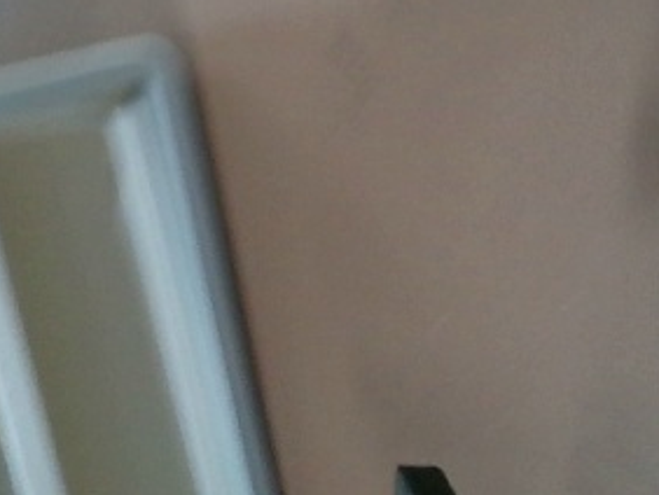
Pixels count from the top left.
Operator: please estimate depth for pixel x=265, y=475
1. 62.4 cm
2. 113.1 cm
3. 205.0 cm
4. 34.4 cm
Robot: 4
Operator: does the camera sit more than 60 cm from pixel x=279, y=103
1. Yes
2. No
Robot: 2
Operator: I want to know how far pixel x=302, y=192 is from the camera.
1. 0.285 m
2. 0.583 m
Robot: 1
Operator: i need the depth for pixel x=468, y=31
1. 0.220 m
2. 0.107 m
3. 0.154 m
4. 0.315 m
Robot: 1
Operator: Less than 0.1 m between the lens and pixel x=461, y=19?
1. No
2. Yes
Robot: 1
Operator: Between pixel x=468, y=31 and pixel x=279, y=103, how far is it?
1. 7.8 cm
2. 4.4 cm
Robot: 1
